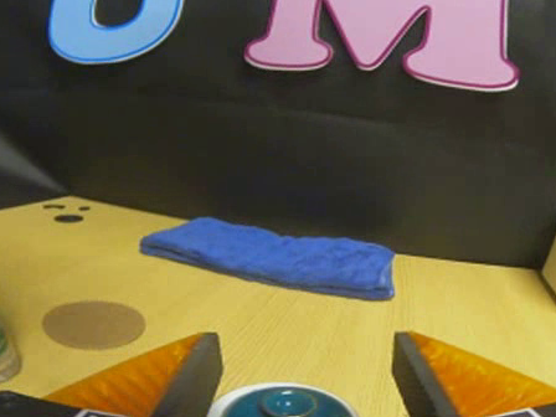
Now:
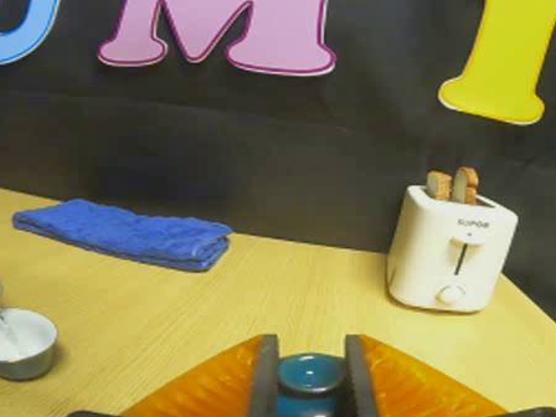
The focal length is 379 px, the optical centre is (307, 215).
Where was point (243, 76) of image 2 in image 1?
[419, 87]
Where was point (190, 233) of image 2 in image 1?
[358, 258]
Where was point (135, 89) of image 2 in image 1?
[288, 97]
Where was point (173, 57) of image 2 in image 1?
[339, 63]
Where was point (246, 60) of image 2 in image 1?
[425, 70]
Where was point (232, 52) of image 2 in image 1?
[410, 61]
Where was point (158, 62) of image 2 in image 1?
[321, 67]
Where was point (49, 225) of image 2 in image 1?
[192, 251]
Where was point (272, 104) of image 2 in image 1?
[443, 127]
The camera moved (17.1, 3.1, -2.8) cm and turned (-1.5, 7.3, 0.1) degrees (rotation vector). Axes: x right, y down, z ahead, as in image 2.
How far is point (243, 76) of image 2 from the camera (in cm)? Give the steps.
Match in image 1: (419, 87)
Lens distortion: too large to triangulate
Depth by eye: about 49.6 cm
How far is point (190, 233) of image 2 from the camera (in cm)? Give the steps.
Match in image 1: (358, 258)
Lens distortion: too large to triangulate
Depth by eye: about 51.9 cm
